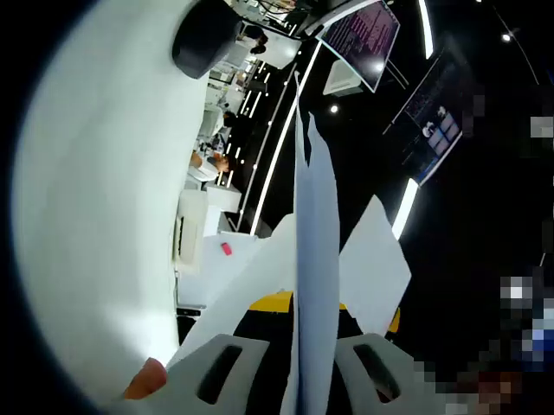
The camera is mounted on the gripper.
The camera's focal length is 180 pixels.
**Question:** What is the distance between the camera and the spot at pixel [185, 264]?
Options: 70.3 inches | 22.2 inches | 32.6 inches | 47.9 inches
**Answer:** 32.6 inches

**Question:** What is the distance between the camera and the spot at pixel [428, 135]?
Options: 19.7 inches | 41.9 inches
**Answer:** 19.7 inches

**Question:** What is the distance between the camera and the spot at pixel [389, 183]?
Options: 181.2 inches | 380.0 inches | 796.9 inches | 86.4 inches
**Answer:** 86.4 inches

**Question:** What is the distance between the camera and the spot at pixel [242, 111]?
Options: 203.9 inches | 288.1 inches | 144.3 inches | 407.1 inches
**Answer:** 288.1 inches

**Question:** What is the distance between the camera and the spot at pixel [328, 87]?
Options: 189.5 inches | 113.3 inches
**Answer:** 113.3 inches

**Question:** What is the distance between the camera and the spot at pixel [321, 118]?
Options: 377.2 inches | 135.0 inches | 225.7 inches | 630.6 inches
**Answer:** 135.0 inches

